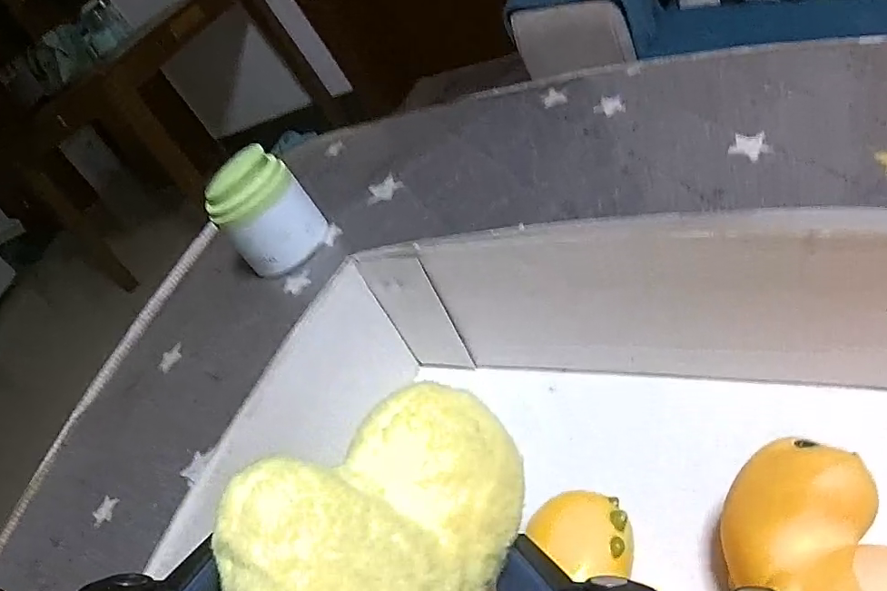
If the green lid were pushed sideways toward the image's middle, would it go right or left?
Right.

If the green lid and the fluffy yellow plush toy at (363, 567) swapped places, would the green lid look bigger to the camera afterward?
Yes.

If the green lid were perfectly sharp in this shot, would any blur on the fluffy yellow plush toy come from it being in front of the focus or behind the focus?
In front of the focus.

